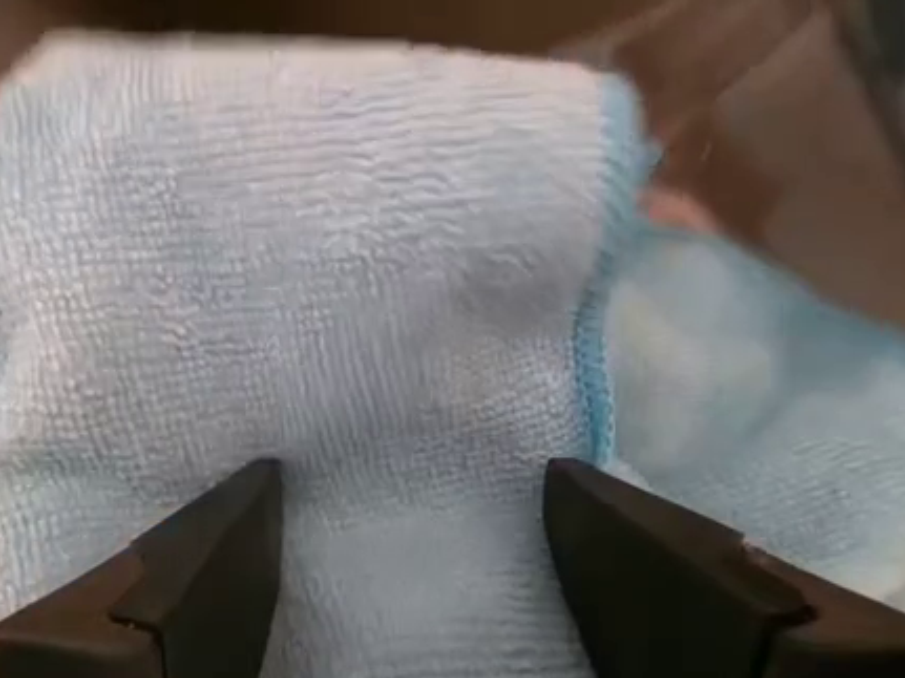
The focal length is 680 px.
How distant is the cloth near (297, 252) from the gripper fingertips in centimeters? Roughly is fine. Straight-line range from the fingertips to the cloth near (297, 252): 4cm.
